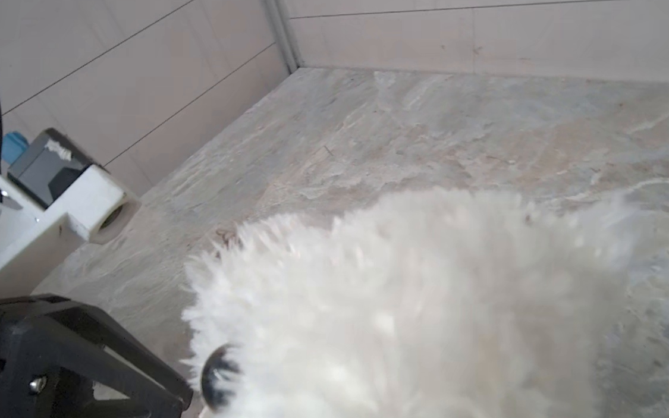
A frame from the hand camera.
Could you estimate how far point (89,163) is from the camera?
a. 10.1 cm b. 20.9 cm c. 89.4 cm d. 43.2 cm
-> b
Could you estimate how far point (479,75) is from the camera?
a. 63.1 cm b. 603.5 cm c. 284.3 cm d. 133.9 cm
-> a
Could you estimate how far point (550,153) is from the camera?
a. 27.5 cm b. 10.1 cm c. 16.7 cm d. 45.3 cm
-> d
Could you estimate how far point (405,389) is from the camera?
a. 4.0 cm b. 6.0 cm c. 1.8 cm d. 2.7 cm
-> b
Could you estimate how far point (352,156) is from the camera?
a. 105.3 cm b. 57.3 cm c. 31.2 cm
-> b
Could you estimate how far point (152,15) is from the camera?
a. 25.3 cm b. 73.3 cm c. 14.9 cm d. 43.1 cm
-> b
